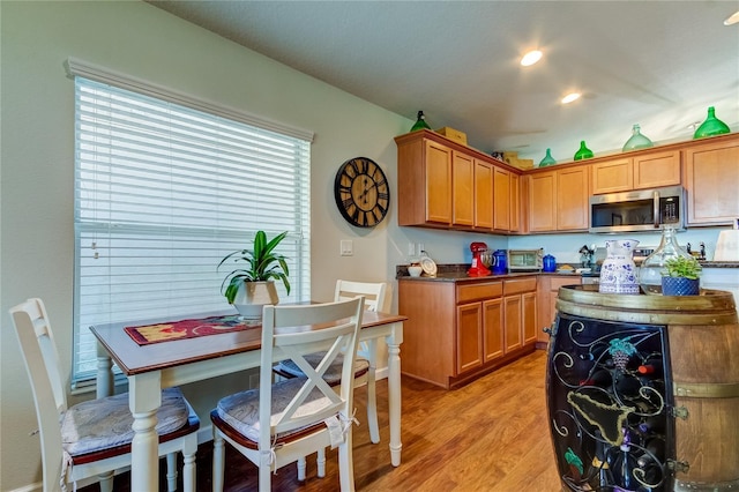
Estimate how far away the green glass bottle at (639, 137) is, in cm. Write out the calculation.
Opposite edges: (623, 145), (653, 145)
Physical size ≈ 31.1 cm
Size in the image = 653 − 623 = 30 px
Focal length ≈ 330 px
Distance from the camera = focal length × physical size / size in the image = 330 × 31.1 / 30 = 342.1 cm
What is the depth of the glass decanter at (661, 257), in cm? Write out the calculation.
Opposite edges: (678, 241), (639, 284)
Physical size ≈ 21.9 cm
Size in the image = √((678 − 639)² + (284 − 241)²) = 58 px
Distance from the camera = focal length × physical size / size in the image = 330 × 21.9 / 58 = 124.6 cm
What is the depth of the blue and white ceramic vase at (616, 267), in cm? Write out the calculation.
Opposite edges: (619, 239), (619, 293)
Physical size ≈ 20.4 cm
Size in the image = 293 − 239 = 54 px
Distance from the camera = focal length × physical size / size in the image = 330 × 20.4 / 54 = 124.7 cm
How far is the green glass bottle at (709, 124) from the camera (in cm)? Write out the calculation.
Opposite edges: (694, 131), (730, 131)
Physical size ≈ 33.0 cm
Size in the image = 730 − 694 = 36 px
Distance from the camera = focal length × physical size / size in the image = 330 × 33.0 / 36 = 302.5 cm
